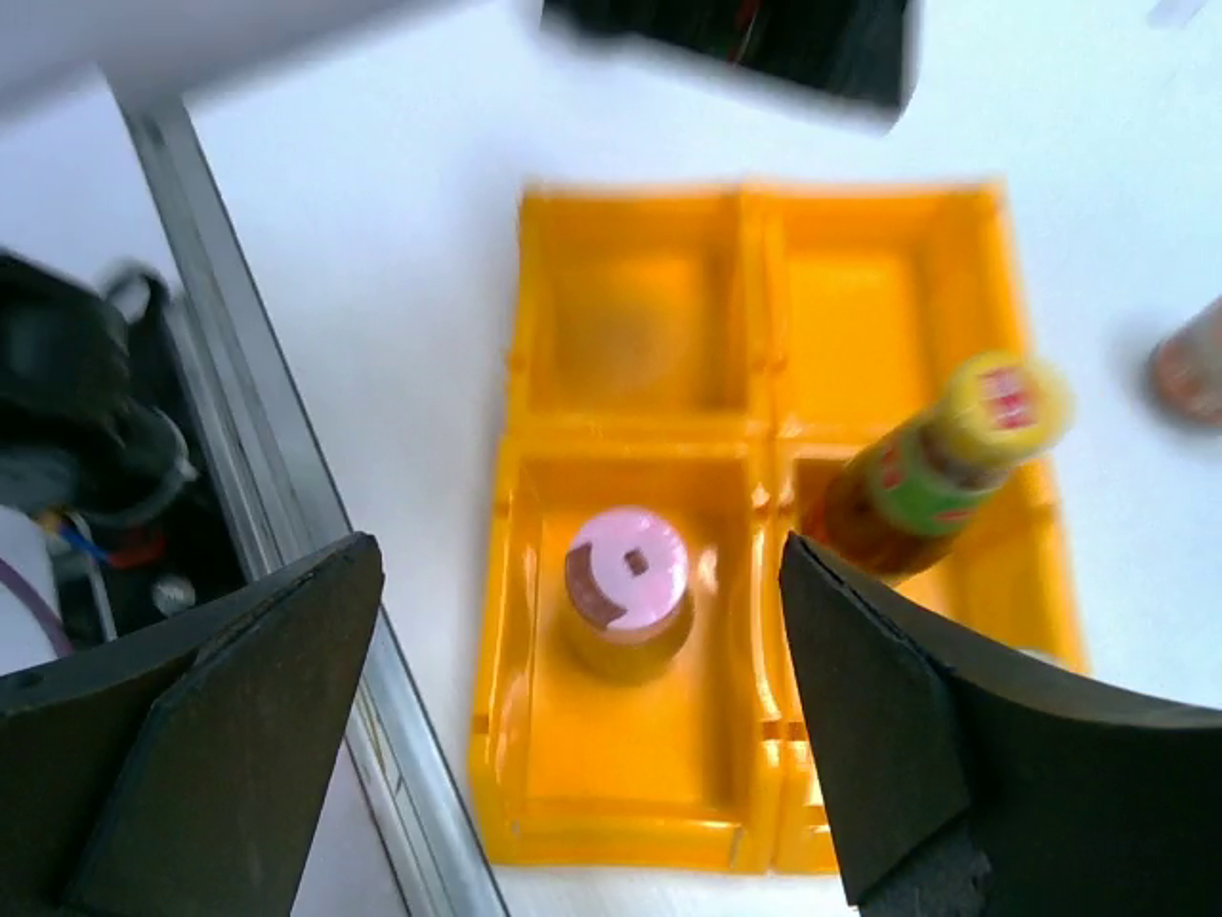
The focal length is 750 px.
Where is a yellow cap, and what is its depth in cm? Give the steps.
Pixel: (1003, 409)
Edge pixels: (972, 358), (1026, 456)
Span in the image = √((1026 − 972)² + (456 − 358)²) = 112 px
Actual span ≈ 3.1 cm
Distance = focal length × actual span / span in the image = 750 × 3.1 / 112 = 20.8 cm
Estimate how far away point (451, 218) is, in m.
0.48
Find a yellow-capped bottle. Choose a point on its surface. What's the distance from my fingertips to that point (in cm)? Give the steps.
Where the fingertips would meet: pixel (579, 553), depth ≈ 14.9 cm
Yellow-capped bottle: pixel (892, 511), depth ≈ 25.8 cm
Forward = object depth − fingertip depth = 25.8 − 14.9 = 10.9 cm
Right of the fingertips ≈ 10.3 cm
Down from the fingertips ≈ -0.2 cm
Distance = √(forward² + right² + down²) = √(10.9² + 10.3² + (-0.2)²) = 15.0 cm
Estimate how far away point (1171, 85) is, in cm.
48.9
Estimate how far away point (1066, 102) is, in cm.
48.8
